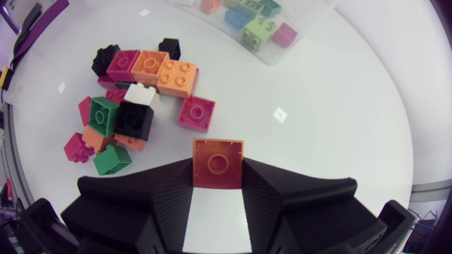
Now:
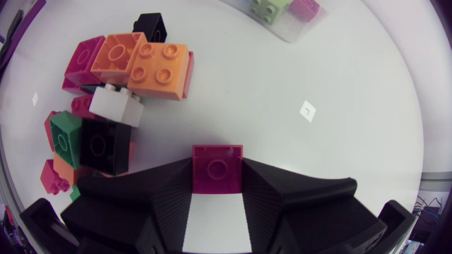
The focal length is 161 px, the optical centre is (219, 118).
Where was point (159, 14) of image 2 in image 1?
[177, 40]
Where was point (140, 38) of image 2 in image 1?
[166, 56]
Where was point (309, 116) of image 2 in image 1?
[281, 119]
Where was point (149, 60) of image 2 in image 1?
[172, 70]
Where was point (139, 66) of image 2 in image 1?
[166, 73]
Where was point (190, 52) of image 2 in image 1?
[197, 68]
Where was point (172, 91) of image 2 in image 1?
[185, 90]
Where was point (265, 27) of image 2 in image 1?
[253, 53]
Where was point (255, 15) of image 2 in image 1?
[245, 43]
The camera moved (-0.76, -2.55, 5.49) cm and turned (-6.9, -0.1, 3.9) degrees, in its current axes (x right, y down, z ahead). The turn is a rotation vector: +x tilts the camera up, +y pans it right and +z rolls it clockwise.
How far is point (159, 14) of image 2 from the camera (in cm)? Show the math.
Same point in image 1: (177, 40)
Lens distortion: too large to triangulate
Depth: about 10.3 cm
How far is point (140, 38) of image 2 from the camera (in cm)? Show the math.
Same point in image 1: (166, 56)
Lens distortion: too large to triangulate
Depth: about 8.4 cm
